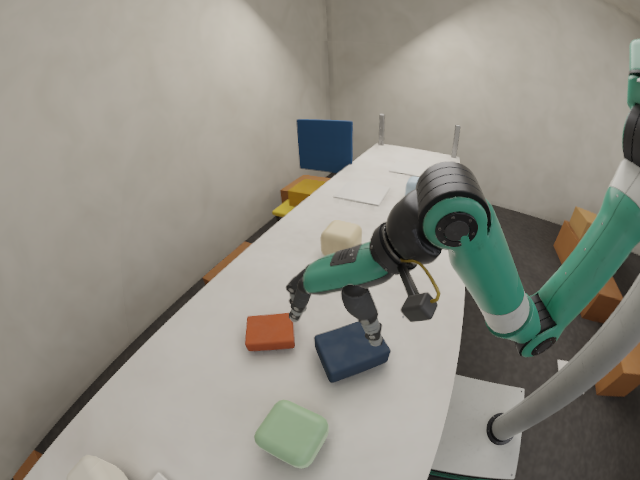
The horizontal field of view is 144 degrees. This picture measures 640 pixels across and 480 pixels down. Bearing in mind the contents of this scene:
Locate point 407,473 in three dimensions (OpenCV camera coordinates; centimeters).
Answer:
(18.0, 48.0, 34.3)

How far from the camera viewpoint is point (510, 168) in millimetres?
2566

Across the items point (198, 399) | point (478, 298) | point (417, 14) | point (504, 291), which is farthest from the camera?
point (417, 14)

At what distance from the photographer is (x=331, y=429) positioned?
448 millimetres

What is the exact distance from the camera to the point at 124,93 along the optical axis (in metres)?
1.002

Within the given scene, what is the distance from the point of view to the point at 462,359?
50.53 inches

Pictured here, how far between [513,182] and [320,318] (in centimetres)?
335.4

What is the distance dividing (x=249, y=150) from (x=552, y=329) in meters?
2.365

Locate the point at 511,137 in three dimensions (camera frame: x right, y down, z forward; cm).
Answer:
(239.5, -128.2, 236.2)

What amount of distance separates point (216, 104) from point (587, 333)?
140.44 inches

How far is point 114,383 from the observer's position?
0.484 m

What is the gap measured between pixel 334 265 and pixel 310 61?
316.3cm

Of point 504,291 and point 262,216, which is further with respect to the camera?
point 262,216

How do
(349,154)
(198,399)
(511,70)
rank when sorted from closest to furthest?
(198,399), (349,154), (511,70)

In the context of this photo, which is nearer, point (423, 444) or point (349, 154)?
point (423, 444)

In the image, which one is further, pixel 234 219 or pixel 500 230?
pixel 234 219

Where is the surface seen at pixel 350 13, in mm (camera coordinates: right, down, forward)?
(401, -2974, 2382)

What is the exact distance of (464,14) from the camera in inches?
70.57

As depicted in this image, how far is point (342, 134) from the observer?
1.723 meters

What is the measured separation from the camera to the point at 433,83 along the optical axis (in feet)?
8.233

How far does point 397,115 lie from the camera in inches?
116.76

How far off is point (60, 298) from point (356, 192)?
1881 mm

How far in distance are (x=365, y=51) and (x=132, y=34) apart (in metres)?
2.762
